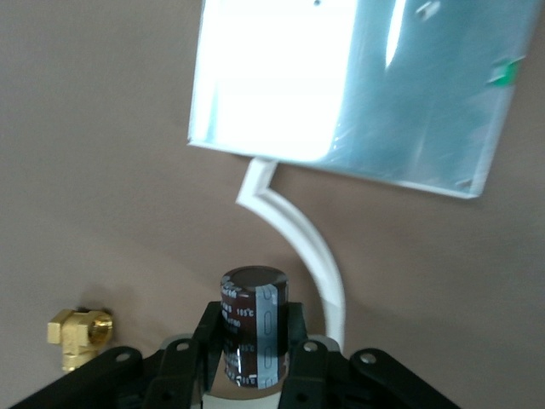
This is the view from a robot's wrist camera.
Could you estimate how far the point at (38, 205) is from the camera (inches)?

Approximately 9.3 inches.

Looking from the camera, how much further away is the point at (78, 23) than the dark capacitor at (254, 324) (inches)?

Approximately 2.5 inches.

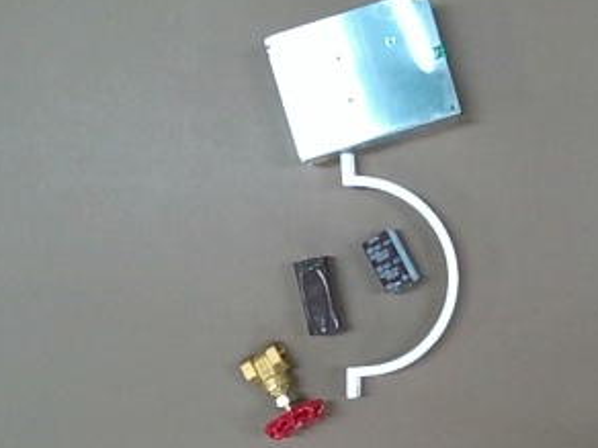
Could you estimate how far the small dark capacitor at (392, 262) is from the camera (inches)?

Approximately 24.7 inches.

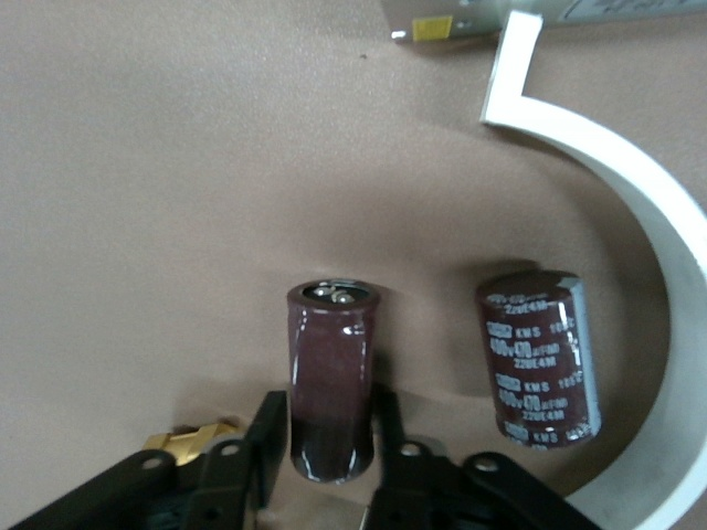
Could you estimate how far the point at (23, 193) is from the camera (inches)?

Approximately 6.4 inches.

